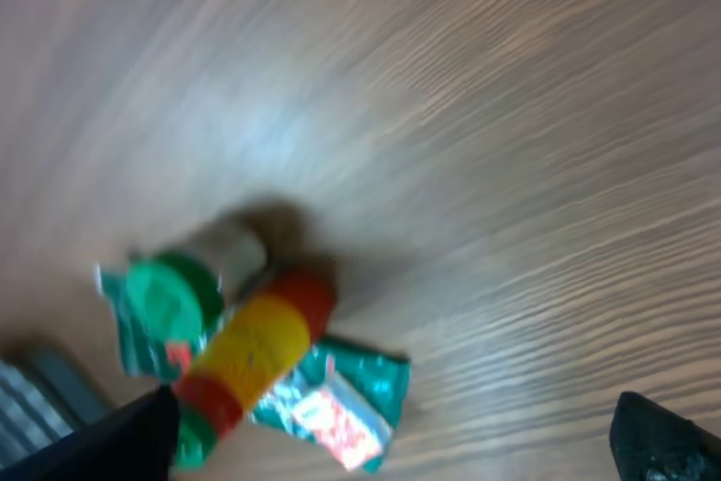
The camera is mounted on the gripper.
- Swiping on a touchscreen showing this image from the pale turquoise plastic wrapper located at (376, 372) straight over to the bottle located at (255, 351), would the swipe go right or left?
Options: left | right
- left
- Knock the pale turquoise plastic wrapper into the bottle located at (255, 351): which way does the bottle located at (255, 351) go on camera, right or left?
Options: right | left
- left
